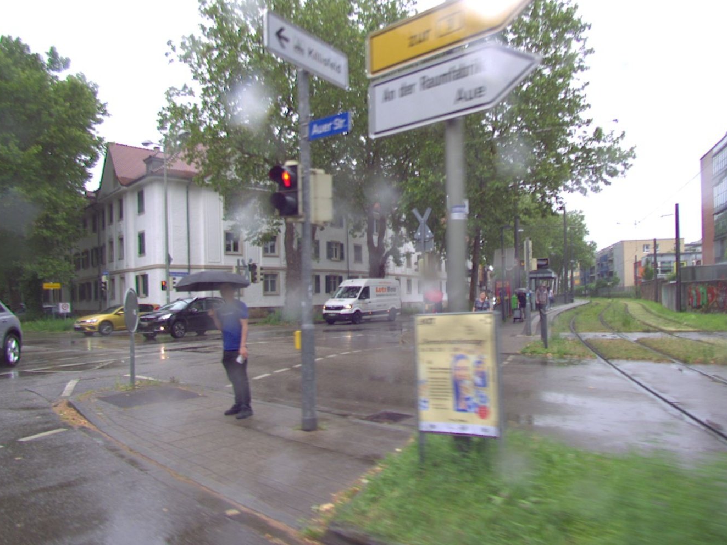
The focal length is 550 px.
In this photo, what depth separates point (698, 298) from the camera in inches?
1142

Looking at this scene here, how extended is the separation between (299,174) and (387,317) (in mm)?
27041

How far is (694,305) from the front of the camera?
97.3 feet

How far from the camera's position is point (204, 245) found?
4026 centimetres

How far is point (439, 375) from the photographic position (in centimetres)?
969

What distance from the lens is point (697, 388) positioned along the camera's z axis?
807cm

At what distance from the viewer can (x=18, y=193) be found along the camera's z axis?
115 feet

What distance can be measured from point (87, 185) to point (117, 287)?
8.24 meters

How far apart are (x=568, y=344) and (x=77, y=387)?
12274 millimetres

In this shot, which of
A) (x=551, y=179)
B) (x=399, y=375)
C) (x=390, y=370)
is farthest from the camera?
(x=551, y=179)

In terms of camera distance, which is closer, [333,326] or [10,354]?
[10,354]

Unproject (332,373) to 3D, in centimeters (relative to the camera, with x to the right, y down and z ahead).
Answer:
(-56, 179, 996)

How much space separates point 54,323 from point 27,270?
12.4 ft

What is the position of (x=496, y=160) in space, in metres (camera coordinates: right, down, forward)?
(0.97, -0.79, 3.96)

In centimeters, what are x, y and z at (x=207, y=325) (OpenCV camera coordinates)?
(-192, 64, 686)

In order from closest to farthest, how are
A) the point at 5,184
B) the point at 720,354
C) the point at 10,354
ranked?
the point at 720,354 < the point at 10,354 < the point at 5,184

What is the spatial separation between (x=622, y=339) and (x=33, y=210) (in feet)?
123

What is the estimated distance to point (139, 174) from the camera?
44276 millimetres

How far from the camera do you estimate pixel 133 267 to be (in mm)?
42081

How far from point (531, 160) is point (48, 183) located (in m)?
45.2

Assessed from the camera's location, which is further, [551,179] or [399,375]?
[551,179]

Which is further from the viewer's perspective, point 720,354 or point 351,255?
point 351,255

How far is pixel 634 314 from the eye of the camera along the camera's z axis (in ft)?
71.3
